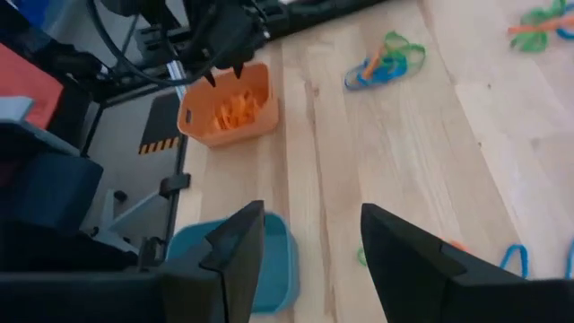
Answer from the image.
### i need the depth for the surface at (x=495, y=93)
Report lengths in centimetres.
That's 35.2 cm.

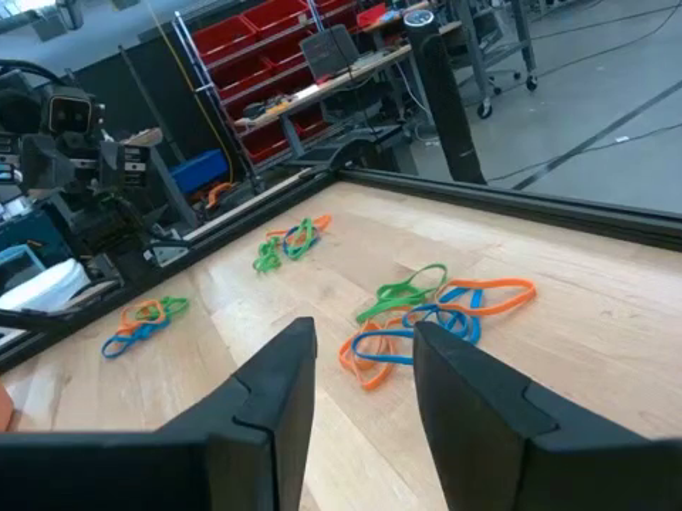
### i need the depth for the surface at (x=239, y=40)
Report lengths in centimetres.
That's 313.0 cm.

